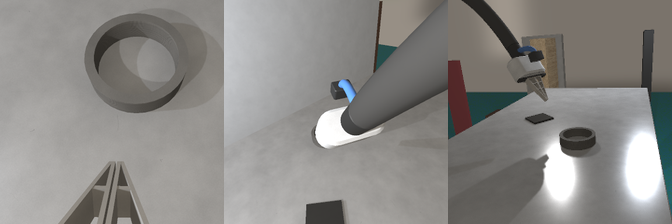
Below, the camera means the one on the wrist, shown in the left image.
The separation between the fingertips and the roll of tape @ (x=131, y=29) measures 17 centimetres.
